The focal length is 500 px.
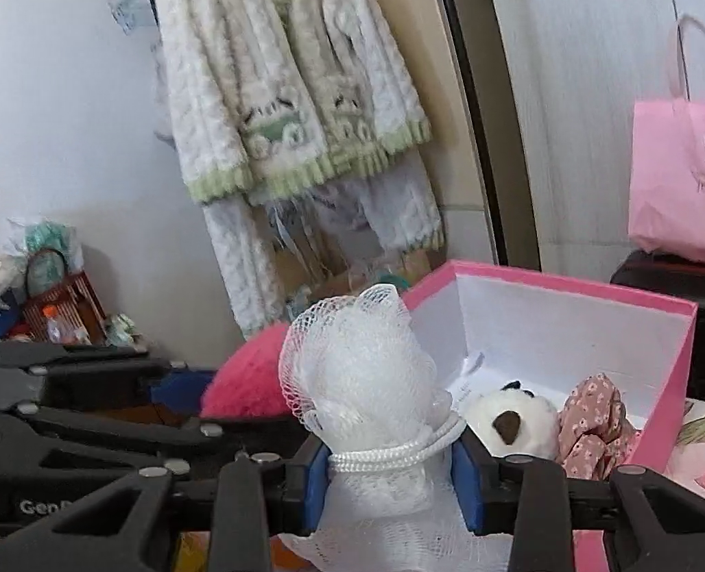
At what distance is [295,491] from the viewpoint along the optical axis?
3.85 inches

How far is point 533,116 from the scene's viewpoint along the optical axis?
93.6 cm

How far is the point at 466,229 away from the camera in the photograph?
4.263 ft

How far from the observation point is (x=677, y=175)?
705mm

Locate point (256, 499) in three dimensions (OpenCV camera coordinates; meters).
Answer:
(-0.017, 0.036, 0.080)

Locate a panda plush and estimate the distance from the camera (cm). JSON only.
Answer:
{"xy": [511, 411], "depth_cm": 28.0}

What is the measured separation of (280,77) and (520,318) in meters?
0.761

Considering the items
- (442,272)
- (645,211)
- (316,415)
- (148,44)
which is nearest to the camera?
(316,415)

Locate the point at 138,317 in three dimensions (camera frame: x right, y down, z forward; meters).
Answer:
(-0.651, 0.087, 1.452)

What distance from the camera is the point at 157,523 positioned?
0.236ft

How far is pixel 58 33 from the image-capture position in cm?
112.2

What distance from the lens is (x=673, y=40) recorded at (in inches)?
27.16

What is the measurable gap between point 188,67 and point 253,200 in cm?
30.3

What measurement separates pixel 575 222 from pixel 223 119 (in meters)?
0.726

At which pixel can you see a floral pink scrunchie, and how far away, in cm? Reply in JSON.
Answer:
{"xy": [597, 414], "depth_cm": 27.3}

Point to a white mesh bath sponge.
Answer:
(361, 366)

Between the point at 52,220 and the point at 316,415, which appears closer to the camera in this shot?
the point at 316,415

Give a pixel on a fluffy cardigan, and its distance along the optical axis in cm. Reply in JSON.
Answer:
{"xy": [285, 58], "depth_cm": 94.7}

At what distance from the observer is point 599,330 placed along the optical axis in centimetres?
33.1

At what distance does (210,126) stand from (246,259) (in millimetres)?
293

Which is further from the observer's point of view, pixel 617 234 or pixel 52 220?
pixel 52 220
